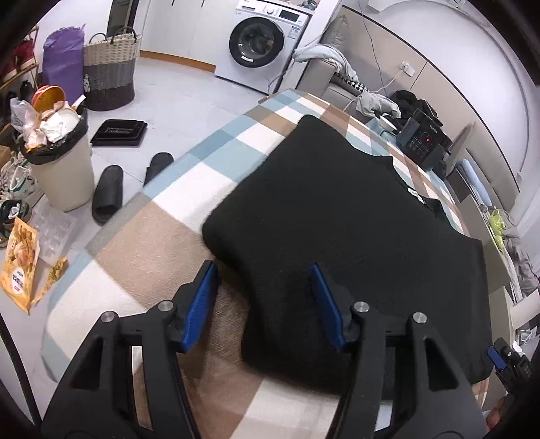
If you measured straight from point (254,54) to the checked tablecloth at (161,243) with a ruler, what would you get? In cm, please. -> 170.9 cm
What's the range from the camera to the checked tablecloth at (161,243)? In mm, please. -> 126 mm
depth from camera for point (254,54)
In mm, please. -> 1280 mm
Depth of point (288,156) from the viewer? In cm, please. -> 20.3 cm
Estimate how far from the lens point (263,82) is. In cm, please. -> 148.1 cm
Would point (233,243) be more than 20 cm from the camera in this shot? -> nope
